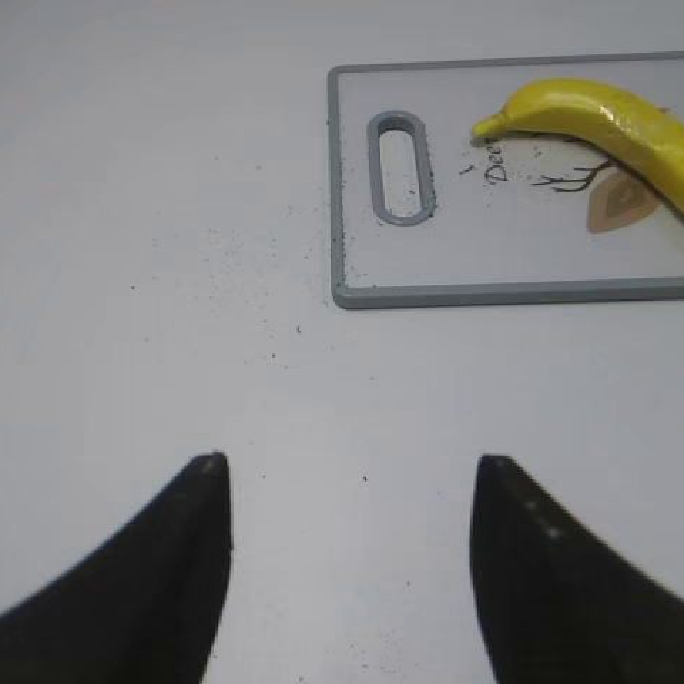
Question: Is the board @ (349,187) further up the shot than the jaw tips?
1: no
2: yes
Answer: 2

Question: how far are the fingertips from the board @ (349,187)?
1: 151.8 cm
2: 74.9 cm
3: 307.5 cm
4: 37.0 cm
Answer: 4

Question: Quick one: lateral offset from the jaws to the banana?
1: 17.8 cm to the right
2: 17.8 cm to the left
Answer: 1

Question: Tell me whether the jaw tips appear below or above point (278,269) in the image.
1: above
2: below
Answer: 2

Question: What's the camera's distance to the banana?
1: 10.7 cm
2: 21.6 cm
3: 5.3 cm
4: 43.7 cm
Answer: 4

